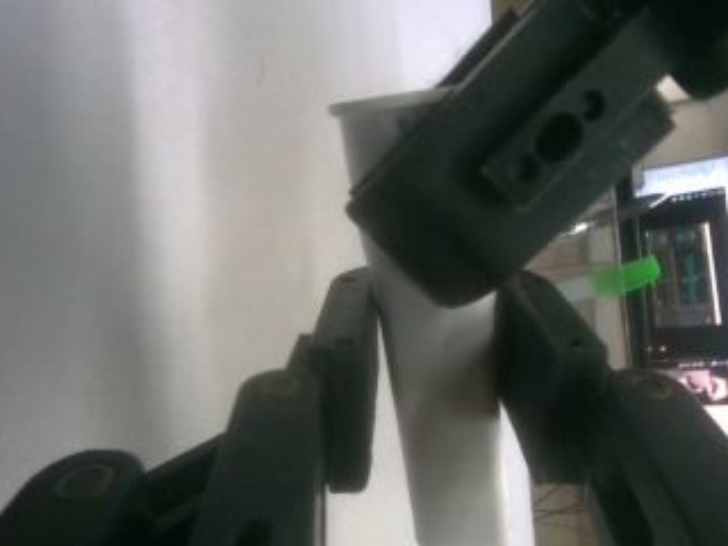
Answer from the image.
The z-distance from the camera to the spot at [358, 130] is 0.078 meters.
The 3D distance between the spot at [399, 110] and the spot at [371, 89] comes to 0.175 meters.
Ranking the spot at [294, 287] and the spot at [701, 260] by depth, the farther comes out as the spot at [701, 260].
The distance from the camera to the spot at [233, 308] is 0.142 meters.
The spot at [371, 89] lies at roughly 0.239 meters from the camera.
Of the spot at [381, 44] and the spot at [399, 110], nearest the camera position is the spot at [399, 110].
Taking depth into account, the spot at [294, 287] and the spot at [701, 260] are 1.410 meters apart.
